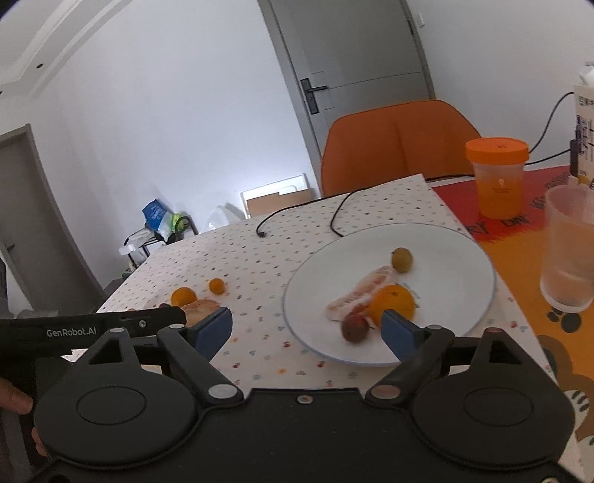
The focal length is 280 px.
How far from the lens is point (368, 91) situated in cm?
146.7

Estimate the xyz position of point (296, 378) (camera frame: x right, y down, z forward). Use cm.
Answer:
(-0.8, 11.8, 22.7)

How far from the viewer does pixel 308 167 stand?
176.0cm

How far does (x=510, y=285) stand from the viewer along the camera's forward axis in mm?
234

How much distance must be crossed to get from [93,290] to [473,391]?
313.8cm

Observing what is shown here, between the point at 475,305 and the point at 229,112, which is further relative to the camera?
the point at 229,112

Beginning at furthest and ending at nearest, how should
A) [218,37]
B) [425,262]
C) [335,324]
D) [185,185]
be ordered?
[185,185] > [218,37] > [425,262] > [335,324]

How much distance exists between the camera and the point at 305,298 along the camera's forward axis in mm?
285

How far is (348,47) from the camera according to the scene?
4.413 ft

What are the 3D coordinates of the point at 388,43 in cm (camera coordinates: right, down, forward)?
(50.5, -122.3, 129.9)

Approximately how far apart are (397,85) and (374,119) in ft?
3.31

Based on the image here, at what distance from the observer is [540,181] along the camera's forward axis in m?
0.39

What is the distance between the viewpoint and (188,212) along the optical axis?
1988 millimetres

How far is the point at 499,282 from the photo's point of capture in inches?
9.23

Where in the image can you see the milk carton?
(584, 123)

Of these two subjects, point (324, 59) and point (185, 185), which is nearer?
point (324, 59)

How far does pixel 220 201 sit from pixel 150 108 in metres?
0.90

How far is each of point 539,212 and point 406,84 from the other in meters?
1.47
